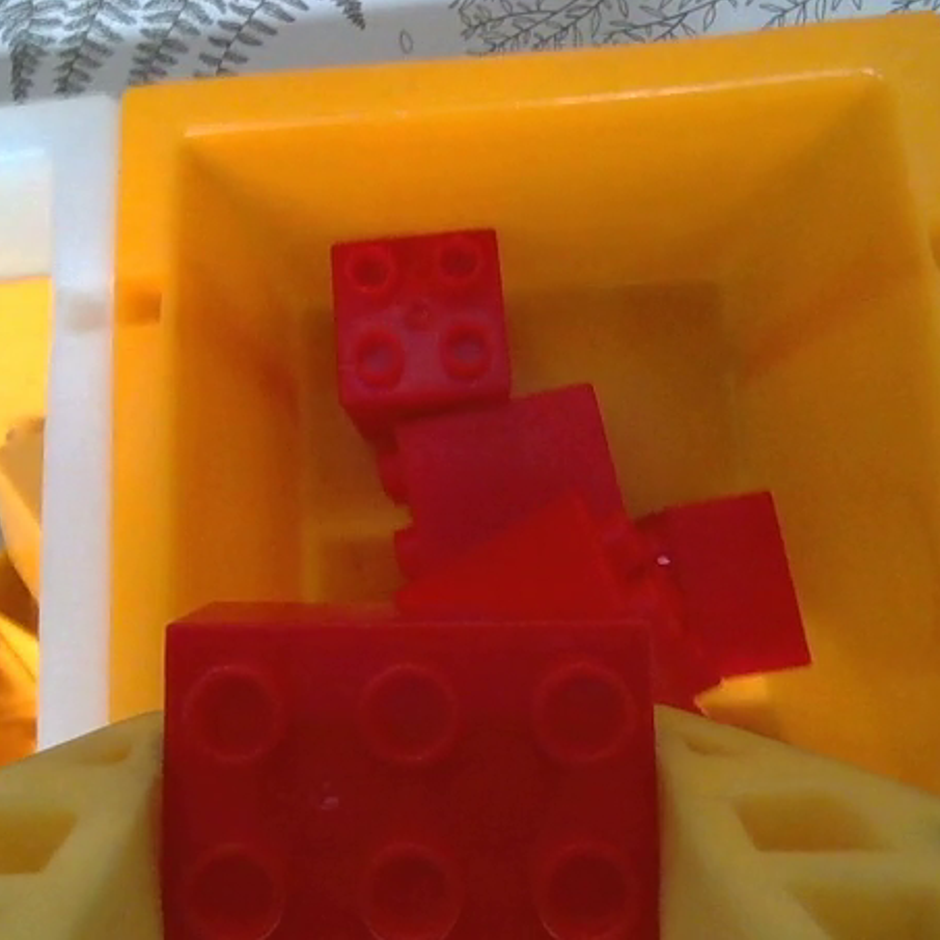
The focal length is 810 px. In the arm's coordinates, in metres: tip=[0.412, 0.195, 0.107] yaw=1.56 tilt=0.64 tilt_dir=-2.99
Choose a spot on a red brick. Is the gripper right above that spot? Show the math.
Red brick: pixel (409, 745)
Spot straight below the gripper: (404, 750)
Offset right in the image ≈ 0.003 m
Offset up in the image ≈ 0.005 m
Image right, in the arm's axes = (cos(yaw), sin(yaw)) = (cos(1.56), sin(1.56)) = (0.011, 1.000)
Image up, in the arm's axes = (-sin(yaw), cos(yaw)) = (-1.000, 0.011)
Move = offset right × image right + offset up × image up = 0.003 × (0.011, 1.000) + 0.005 × (-1.000, 0.011) = (-0.005, 0.003) m
Goal = tip + move = (0.412, 0.195) + (-0.005, 0.003) = (0.407, 0.198) m
Length of the move = √((-0.005)² + 0.003²) = 0.006 m
Lined up (within 0.02 m)? 0.006 < 0.02, so yes
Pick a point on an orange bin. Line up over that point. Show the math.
Orange bin: pixel (555, 152)
Spot straight below the gripper: (404, 750)
Offset right in the image ≈ 0.023 m
Offset up in the image ≈ 0.084 m
Image right, in the arm's axes = (cos(yaw), sin(yaw)) = (cos(1.56), sin(1.56)) = (0.011, 1.000)
Image up, in the arm's axes = (-sin(yaw), cos(yaw)) = (-1.000, 0.011)
Move = offset right × image right + offset up × image up = 0.023 × (0.011, 1.000) + 0.084 × (-1.000, 0.011) = (-0.084, 0.024) m
Goal = tip + move = (0.412, 0.195) + (-0.084, 0.024) = (0.328, 0.219) m
Length of the move = √((-0.084)² + 0.024²) = 0.087 m
Lined up to begin with (within 0.02 m)? 0.087 ≥ 0.02, so no
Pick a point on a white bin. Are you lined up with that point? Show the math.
White bin: pixel (77, 360)
Spot straight below the gripper: (404, 750)
Offset right in the image ≈ -0.048 m
Offset up in the image ≈ 0.052 m
Image right, in the arm's axes = (cos(yaw), sin(yaw)) = (cos(1.56), sin(1.56)) = (0.011, 1.000)
Image up, in the arm's axes = (-sin(yaw), cos(yaw)) = (-1.000, 0.011)
Move = offset right × image right + offset up × image up = -0.048 × (0.011, 1.000) + 0.052 × (-1.000, 0.011) = (-0.053, -0.047) m
Goal = tip + move = (0.412, 0.195) + (-0.053, -0.047) = (0.359, 0.148) m
Length of the move = √((-0.053)² + (-0.047)²) = 0.071 m
Lined up (within 0.02 m)? 0.071 ≥ 0.02, so no
